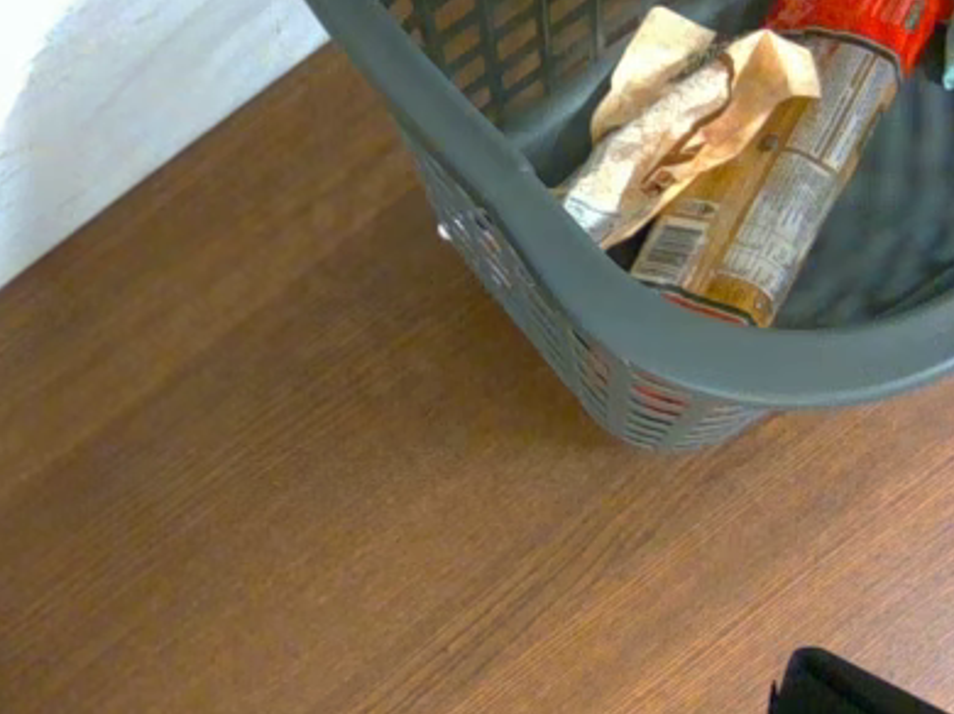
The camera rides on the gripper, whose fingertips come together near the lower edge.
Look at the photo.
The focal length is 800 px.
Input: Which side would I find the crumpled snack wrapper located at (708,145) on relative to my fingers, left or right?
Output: Right.
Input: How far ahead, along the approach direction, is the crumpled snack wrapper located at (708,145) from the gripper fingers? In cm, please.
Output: Approximately 37.3 cm.
